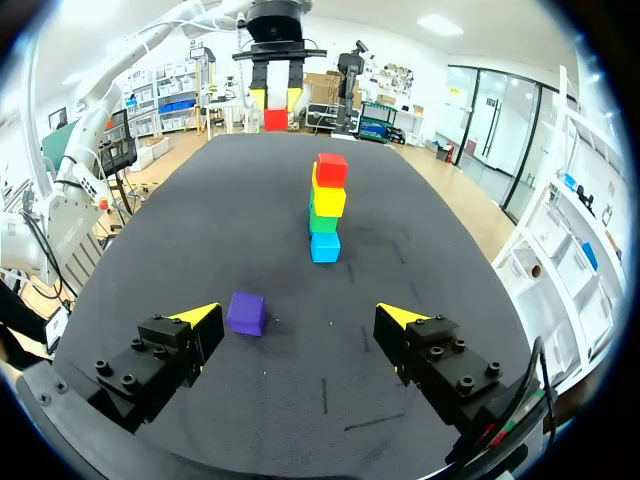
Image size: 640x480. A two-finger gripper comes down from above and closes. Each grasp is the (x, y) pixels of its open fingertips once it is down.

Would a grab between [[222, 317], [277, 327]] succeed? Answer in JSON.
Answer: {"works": true}

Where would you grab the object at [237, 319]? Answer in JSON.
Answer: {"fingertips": [[225, 316], [276, 323]]}

